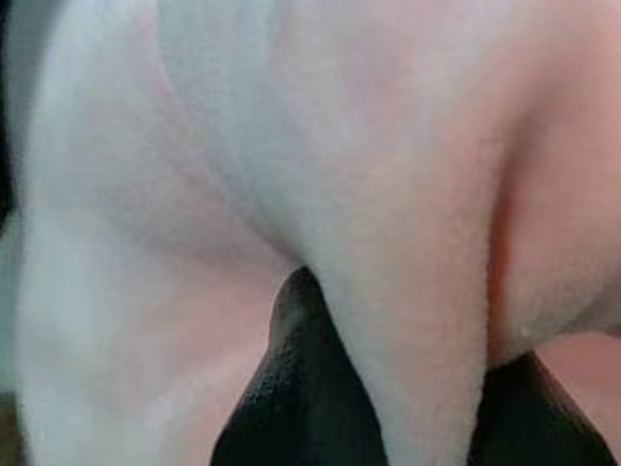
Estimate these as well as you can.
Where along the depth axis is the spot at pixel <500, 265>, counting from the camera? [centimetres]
Around 6 cm.
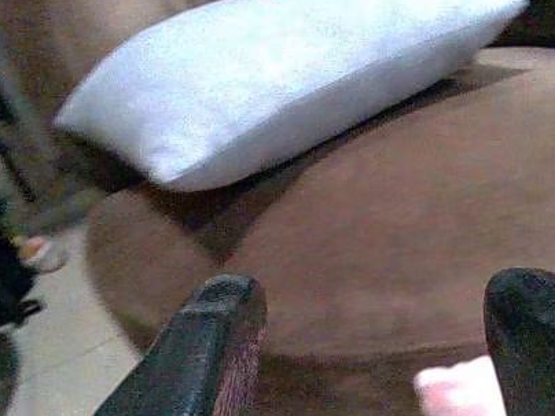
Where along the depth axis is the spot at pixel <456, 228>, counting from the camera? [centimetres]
Around 43 cm.
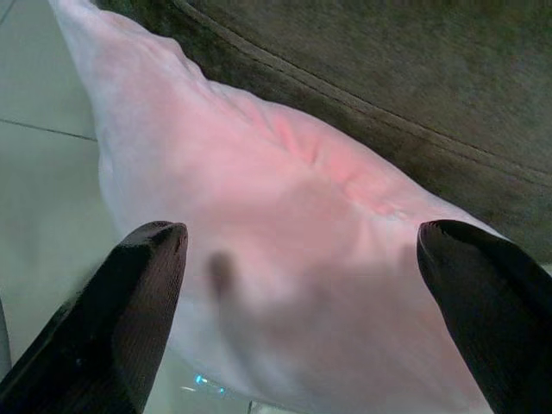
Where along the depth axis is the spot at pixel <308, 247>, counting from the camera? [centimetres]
Around 15 cm.
